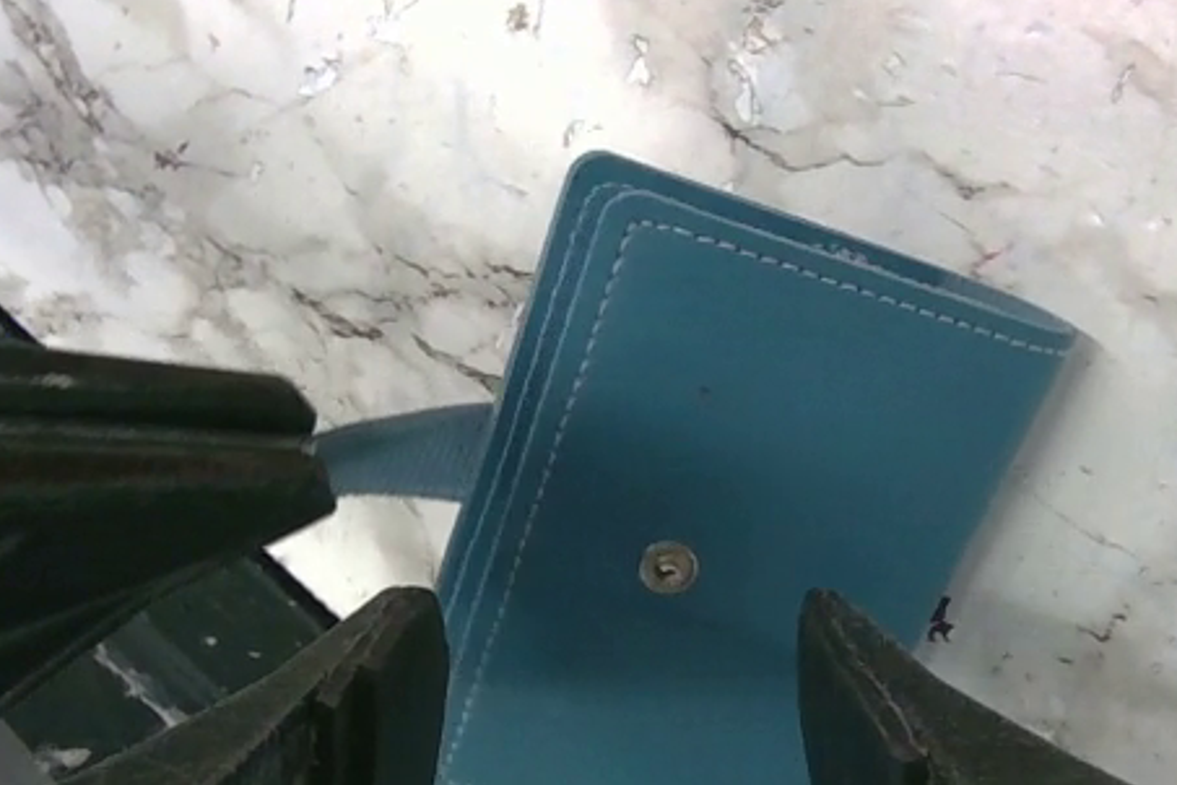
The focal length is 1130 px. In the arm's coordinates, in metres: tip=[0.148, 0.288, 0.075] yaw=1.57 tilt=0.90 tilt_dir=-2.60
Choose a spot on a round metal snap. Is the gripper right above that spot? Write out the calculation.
Round metal snap: at (669, 560)
Where the gripper would land: (705, 578)
Error right in the image ≈ -0.005 m
Error up in the image ≈ 0.002 m
Image right, in the arm's axes = (cos(yaw), sin(yaw)) = (cos(1.57), sin(1.57)) = (0.001, 1.000)
Image up, in the arm's axes = (-sin(yaw), cos(yaw)) = (-1.000, 0.001)
Move = error right * image right + error up * image up = -0.005 * (0.001, 1.000) + 0.002 * (-1.000, 0.001) = (-0.002, -0.005) m
Target = tip + move = (0.148, 0.288) + (-0.002, -0.005) = (0.146, 0.283) m
Length of the move = sqrt((-0.002)^2 + (-0.005)^2) = 0.005 m
Lined up (within 0.02 m)? 0.005 < 0.02, so yes
